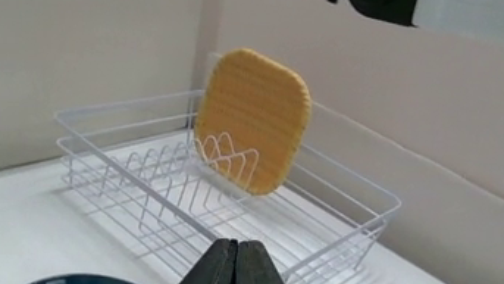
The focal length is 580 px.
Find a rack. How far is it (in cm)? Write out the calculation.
Pixel: (128, 147)
Opposite edges: (63, 138), (367, 249)
Apparent span = √((367 − 63)² + (249 − 138)²) = 324 px
Actual span ≈ 52.0 cm
Depth = focal length × actual span / apparent span = 580 × 52.0 / 324 = 93.1 cm
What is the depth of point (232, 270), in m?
0.118
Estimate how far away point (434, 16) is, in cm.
46.0
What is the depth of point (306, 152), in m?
1.024
